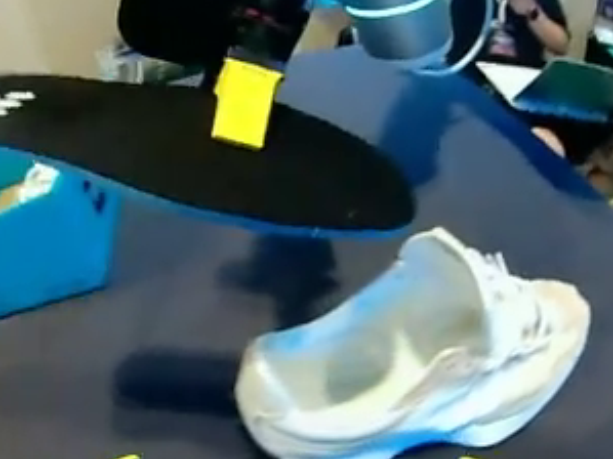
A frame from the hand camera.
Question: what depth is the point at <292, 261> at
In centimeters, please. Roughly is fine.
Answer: It's about 46 cm away.

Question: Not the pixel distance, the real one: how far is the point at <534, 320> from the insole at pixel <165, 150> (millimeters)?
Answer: About 247 mm, straight-line.

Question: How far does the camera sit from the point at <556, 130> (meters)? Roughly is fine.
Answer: The point at <556, 130> sits about 1.12 m away.

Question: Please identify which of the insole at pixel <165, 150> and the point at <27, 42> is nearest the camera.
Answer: The insole at pixel <165, 150>.

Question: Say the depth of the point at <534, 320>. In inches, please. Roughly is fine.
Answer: 10 in from the camera.

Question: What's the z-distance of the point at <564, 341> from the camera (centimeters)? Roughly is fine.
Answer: 28 cm.

